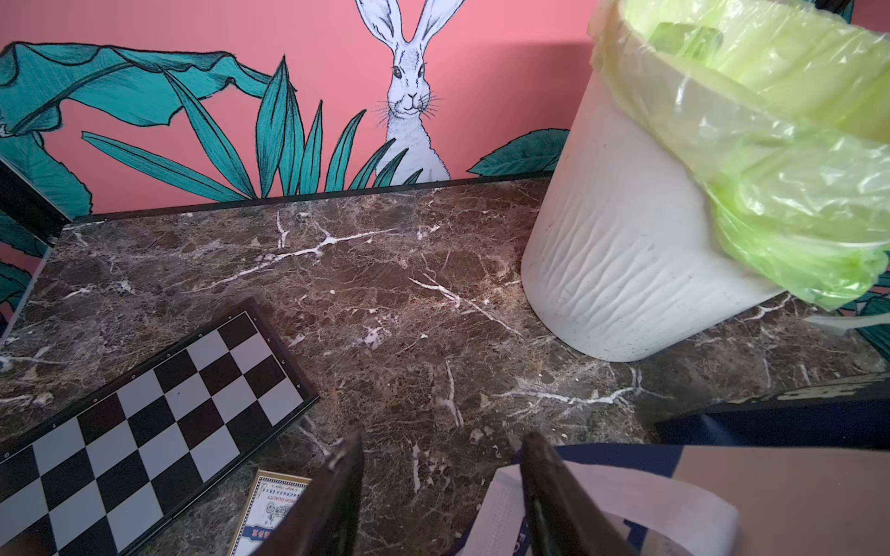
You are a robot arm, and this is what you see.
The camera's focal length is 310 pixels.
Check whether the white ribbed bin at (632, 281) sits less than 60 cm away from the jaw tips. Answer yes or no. yes
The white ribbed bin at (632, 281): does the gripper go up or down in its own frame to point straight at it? down
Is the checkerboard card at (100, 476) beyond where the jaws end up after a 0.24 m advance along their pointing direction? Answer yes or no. no
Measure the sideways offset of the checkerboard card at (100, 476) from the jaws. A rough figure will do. 29 cm left
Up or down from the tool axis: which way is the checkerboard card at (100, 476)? down
